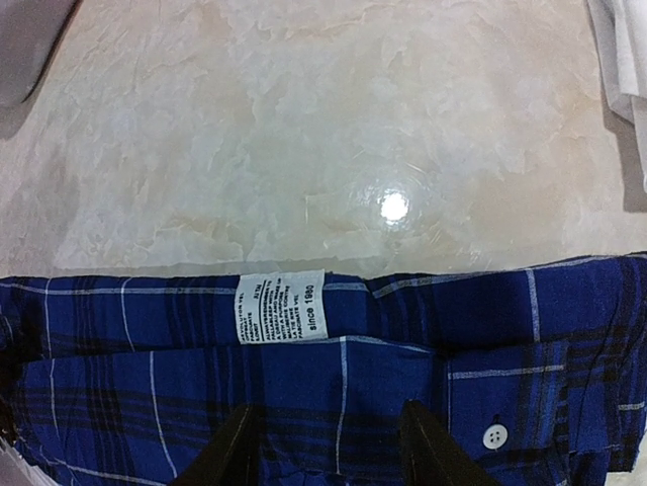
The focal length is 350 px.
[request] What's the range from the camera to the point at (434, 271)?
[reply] That's 17.1 centimeters.
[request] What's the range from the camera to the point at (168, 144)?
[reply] That's 22.9 centimeters.
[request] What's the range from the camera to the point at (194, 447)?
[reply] That's 17.1 centimeters.
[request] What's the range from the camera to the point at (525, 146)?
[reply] That's 15.8 centimeters.
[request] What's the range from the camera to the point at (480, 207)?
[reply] That's 16.5 centimeters.
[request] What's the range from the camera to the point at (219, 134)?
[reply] That's 21.5 centimeters.
